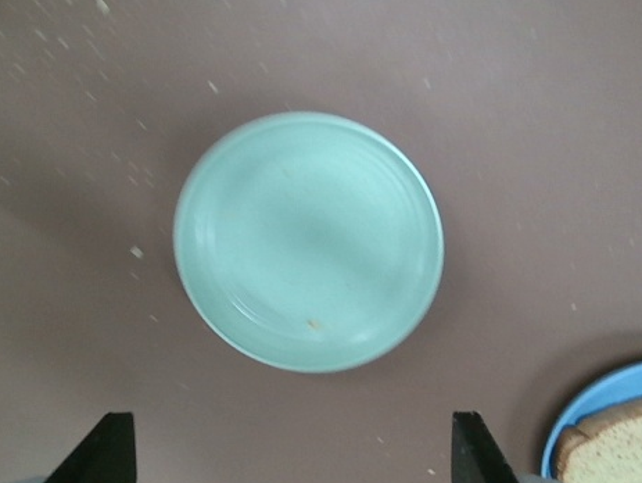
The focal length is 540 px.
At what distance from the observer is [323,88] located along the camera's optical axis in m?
0.391

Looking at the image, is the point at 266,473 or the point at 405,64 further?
the point at 266,473

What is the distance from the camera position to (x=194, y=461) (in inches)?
19.40

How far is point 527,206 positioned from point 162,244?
0.288 m

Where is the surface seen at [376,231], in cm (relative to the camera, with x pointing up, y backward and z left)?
(0.8, -41.3, -4.3)

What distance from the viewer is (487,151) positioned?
39.5 cm

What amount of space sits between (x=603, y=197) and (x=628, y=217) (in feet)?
0.082

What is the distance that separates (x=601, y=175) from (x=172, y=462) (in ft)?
1.430

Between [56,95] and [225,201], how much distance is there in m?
0.153

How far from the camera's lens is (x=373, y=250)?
41.8 centimetres

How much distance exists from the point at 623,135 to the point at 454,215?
0.134 m

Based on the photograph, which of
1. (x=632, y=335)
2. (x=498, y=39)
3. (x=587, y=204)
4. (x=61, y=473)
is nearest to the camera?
(x=61, y=473)

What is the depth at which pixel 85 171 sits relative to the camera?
423 millimetres

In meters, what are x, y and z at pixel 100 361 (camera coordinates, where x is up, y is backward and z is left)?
(-0.104, -0.471, 0.191)

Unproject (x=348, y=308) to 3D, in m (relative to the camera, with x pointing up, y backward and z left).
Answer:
(-0.054, -0.434, -0.022)

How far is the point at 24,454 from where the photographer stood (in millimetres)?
505

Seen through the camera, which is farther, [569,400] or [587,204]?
[569,400]

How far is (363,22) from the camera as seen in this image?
376mm

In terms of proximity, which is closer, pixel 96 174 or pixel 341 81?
pixel 341 81

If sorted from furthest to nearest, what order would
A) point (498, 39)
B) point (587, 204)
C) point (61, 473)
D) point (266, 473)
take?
1. point (266, 473)
2. point (587, 204)
3. point (498, 39)
4. point (61, 473)

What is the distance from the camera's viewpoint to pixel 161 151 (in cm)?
41.4

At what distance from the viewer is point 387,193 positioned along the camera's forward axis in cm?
40.2

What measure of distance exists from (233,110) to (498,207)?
0.213 meters
